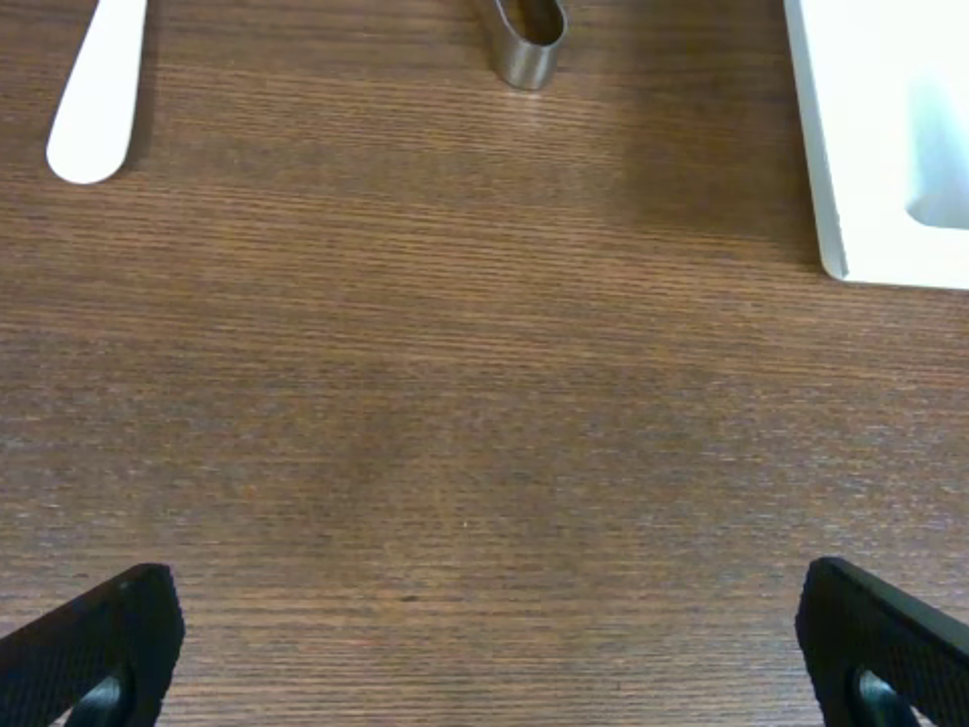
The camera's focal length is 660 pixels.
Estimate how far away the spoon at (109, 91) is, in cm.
20.4
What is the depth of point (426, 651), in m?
0.163
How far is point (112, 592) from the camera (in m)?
0.081
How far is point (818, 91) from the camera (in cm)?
16.8
